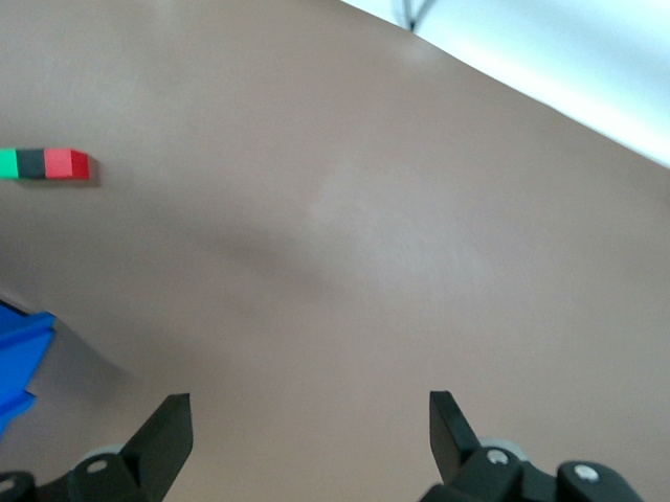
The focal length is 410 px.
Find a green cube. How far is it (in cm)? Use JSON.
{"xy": [7, 156], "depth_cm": 51.4}
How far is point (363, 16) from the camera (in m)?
0.528
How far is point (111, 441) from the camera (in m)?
0.573
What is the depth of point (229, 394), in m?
0.567
